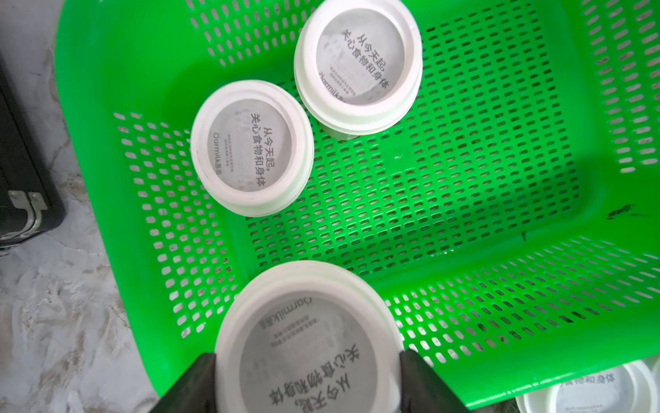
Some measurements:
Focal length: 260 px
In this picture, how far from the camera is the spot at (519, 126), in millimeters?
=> 230
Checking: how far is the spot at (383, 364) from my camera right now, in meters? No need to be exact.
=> 0.09
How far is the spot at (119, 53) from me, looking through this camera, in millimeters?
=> 136
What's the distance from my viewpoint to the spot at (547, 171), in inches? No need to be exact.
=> 9
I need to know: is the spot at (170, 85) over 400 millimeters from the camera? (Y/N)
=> N
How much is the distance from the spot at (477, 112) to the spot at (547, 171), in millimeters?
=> 72
